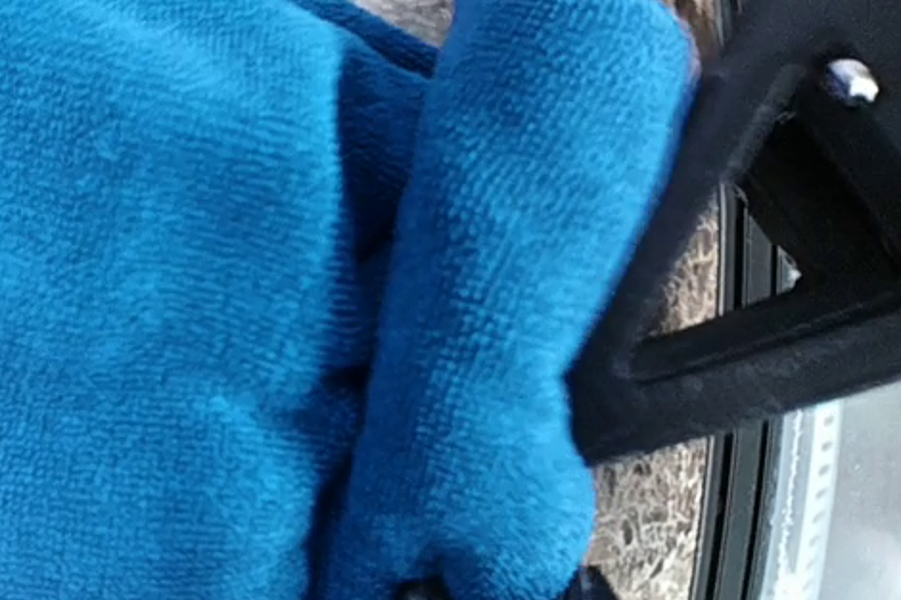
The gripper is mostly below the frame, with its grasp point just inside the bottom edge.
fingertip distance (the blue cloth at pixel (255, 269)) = 6.2 centimetres.
